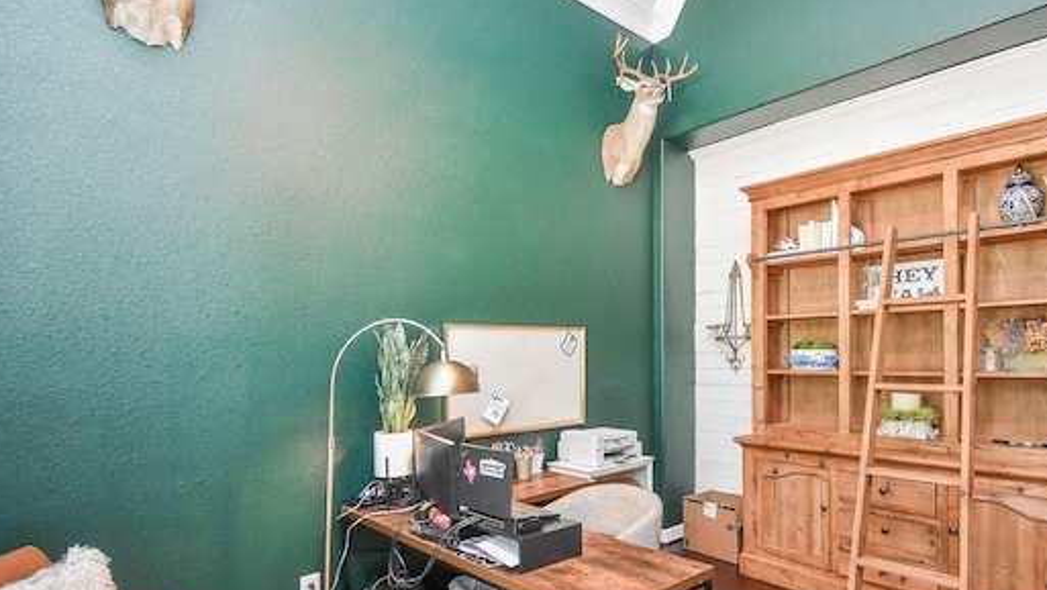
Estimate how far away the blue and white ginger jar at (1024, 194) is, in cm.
294.7
